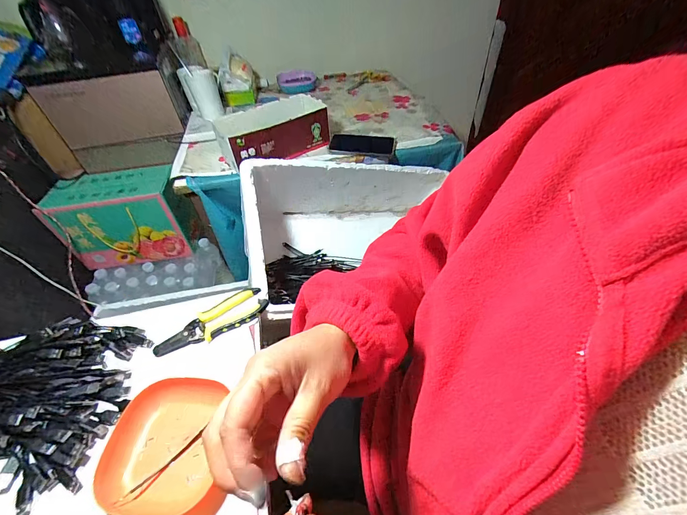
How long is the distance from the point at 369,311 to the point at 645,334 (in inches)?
6.79

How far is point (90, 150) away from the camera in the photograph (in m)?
0.87

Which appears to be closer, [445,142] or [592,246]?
[592,246]

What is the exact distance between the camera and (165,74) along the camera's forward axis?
86.4cm

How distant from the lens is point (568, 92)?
212 millimetres

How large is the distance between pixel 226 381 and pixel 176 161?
0.70 m

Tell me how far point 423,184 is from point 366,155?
0.17 metres

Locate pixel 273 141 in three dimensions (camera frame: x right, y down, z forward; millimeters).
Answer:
(-158, -265, 720)

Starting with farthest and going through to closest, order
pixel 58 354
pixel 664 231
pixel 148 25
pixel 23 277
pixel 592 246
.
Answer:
pixel 148 25 > pixel 23 277 > pixel 58 354 > pixel 592 246 > pixel 664 231

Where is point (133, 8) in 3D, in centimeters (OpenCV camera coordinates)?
(-50.6, -60.2, 76.5)

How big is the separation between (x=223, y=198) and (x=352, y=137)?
14.17 inches

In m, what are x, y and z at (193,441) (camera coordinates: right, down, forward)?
(-0.180, 0.221, 0.380)

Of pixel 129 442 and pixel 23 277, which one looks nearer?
pixel 129 442

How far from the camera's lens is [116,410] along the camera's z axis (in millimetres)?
413

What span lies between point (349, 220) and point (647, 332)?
0.78m

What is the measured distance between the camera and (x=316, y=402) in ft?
0.72

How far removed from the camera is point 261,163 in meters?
0.66

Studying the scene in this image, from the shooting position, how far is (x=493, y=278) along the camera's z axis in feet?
0.74

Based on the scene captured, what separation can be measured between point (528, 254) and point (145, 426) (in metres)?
0.44

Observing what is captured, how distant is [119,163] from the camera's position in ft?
3.00

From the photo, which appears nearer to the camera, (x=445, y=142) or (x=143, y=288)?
(x=445, y=142)

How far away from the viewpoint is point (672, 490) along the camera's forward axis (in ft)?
0.47

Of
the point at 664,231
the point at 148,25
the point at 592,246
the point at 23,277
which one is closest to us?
the point at 664,231
